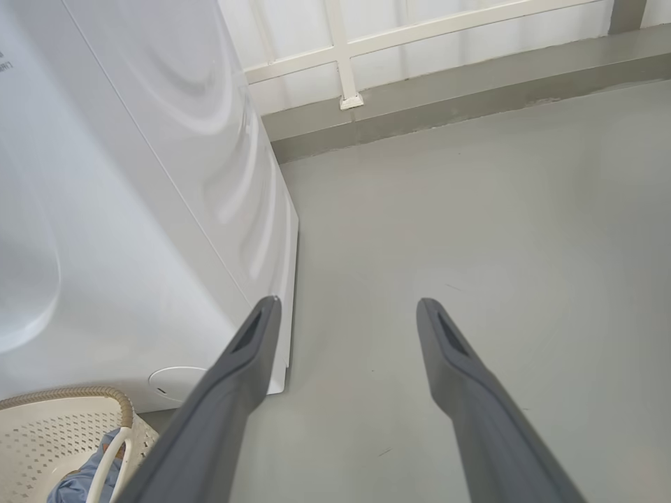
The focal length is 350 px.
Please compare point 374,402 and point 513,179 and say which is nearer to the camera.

Point 374,402

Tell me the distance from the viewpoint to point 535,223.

61.8 cm

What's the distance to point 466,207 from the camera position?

69.8 cm

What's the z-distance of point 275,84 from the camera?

107.4 cm

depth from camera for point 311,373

51.1 cm

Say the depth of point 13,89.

20.6 cm

